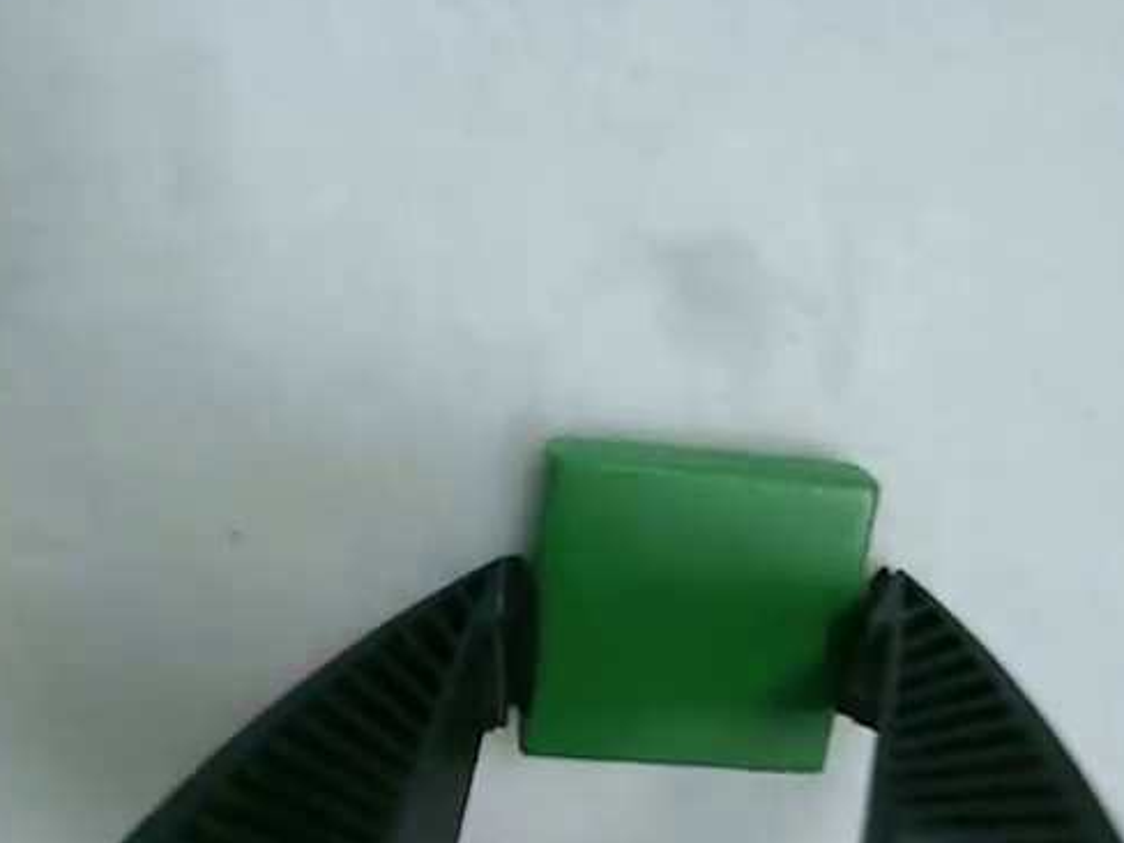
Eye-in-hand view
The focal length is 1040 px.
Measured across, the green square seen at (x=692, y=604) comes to 36 mm.
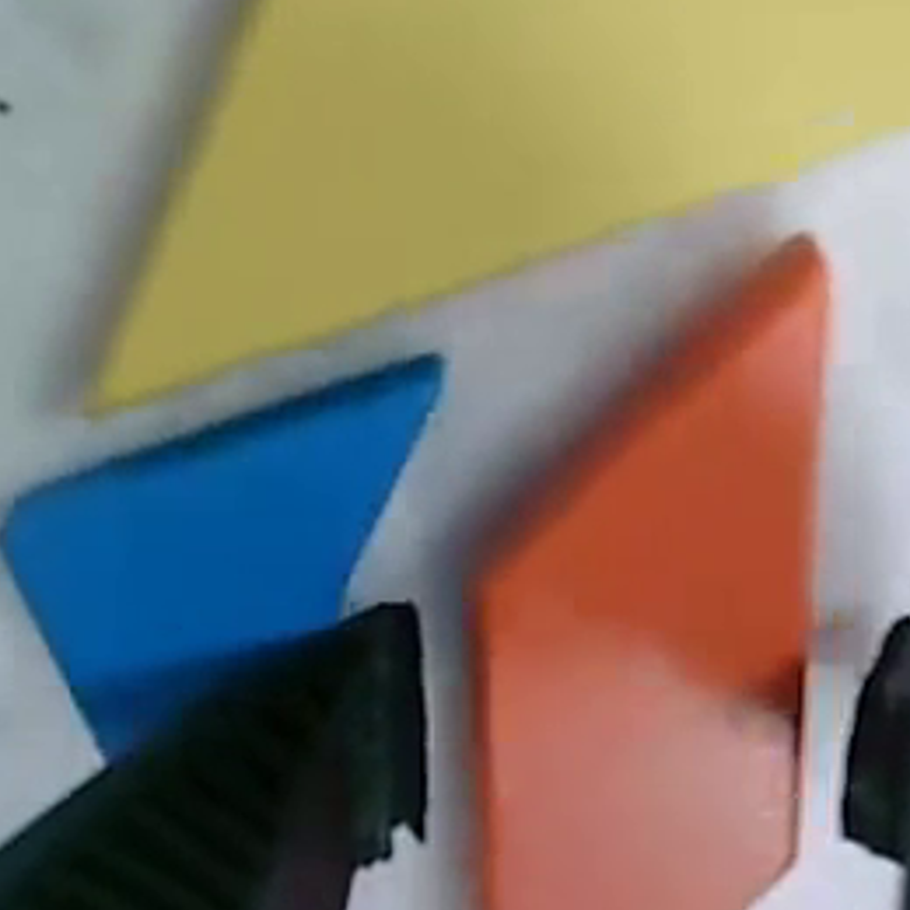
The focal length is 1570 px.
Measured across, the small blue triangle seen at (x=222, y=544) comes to 17 mm.
